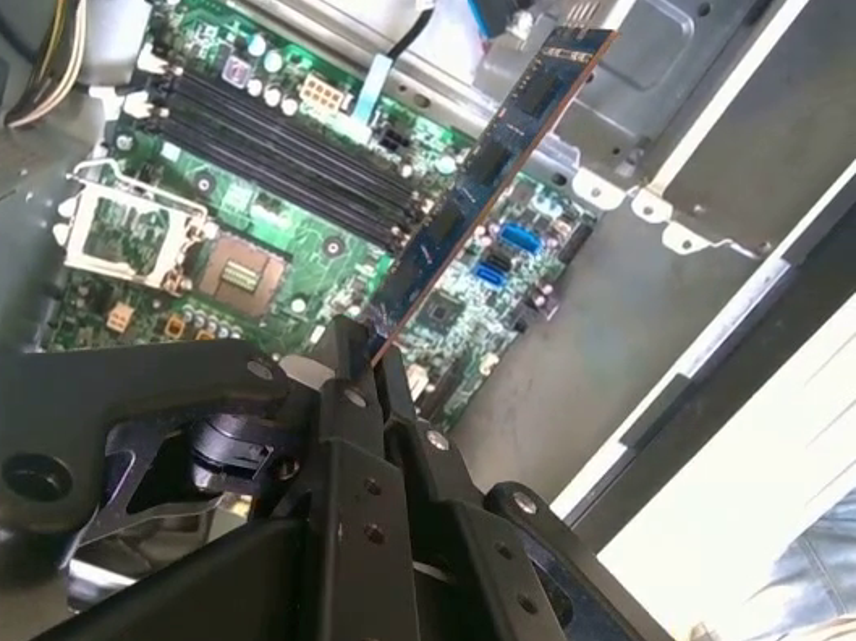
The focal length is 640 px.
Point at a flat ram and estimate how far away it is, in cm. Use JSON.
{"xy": [479, 191], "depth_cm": 14.0}
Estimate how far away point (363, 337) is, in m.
0.156
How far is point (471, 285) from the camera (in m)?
0.361
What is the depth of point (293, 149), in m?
0.318
